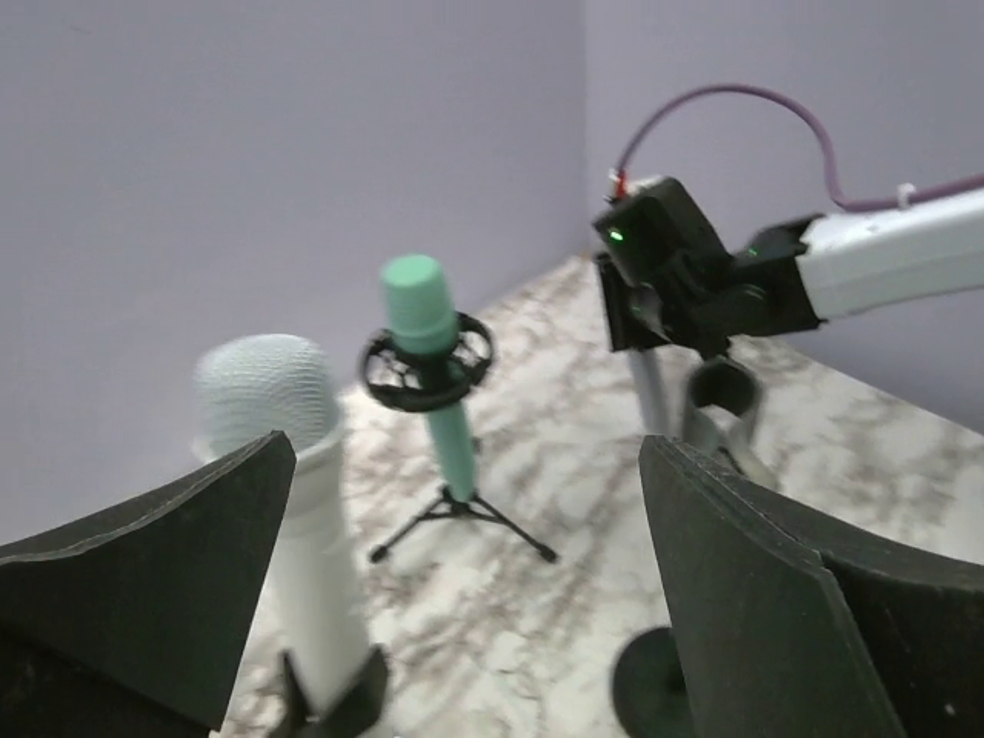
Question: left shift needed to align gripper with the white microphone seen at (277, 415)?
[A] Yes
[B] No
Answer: [A]

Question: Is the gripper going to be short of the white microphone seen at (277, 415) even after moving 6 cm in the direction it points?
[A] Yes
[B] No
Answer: [B]

